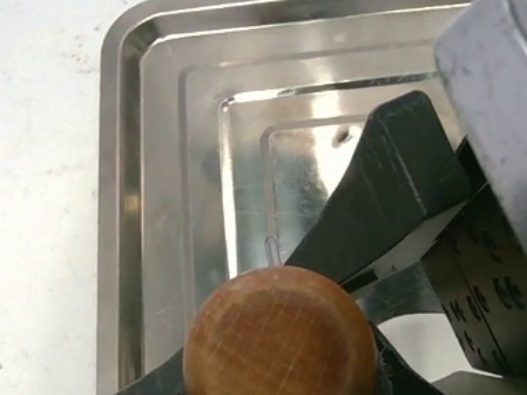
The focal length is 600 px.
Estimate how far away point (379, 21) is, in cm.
34.8
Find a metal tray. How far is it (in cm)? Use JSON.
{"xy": [251, 72], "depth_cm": 34.0}
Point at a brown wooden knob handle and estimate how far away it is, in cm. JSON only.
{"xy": [280, 347], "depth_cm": 8.4}
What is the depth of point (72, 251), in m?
0.310
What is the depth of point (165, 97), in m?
0.337
